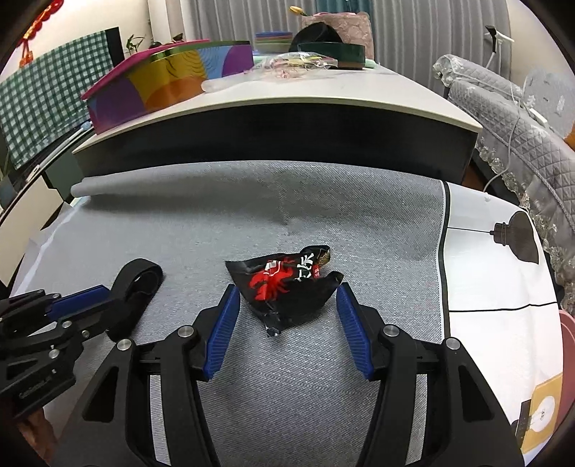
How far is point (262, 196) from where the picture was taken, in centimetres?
It's 17.1 cm away.
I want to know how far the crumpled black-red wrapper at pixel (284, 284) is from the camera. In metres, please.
I'd estimate 0.123 m.
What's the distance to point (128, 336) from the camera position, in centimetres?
The depth is 12.4 cm.
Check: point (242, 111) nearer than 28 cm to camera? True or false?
true
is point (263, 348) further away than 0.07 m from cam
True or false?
true
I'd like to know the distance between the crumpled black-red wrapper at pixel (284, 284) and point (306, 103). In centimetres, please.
The distance is about 12.4 cm.
